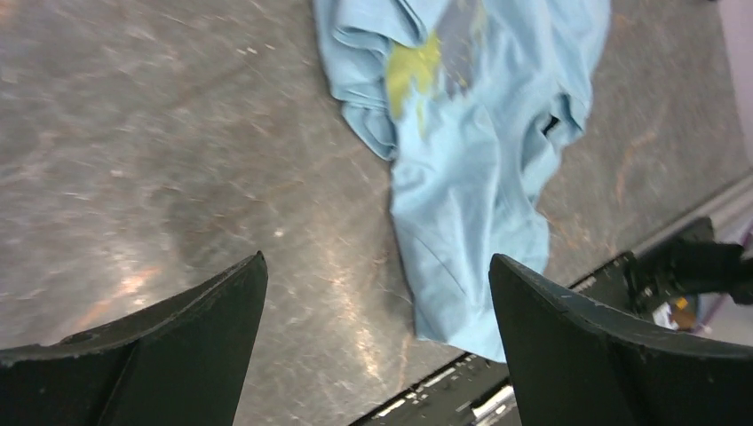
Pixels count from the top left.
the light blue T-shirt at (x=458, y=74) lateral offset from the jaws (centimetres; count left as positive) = -7
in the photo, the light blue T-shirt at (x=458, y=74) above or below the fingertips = above
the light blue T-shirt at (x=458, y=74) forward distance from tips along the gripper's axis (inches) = 8
